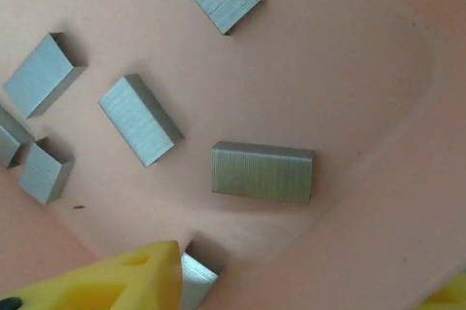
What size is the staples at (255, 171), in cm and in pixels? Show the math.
Physical size ≈ 2.5 cm
Edge pixels: (212, 166), (312, 178)
Size in pixels = √((312 - 212)² + (178 - 166)²) = 101 px
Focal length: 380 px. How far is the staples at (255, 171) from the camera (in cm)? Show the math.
Distance from the camera = focal length · physical size / size in pixels = 380 · 2.5 / 101 = 9.4 cm
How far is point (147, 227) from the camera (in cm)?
11.3
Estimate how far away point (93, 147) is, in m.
0.115
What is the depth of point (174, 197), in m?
0.108
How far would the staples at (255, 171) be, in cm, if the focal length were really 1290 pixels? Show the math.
Distance from the camera = focal length · physical size / size in pixels = 1290 · 2.5 / 101 = 31.9 cm
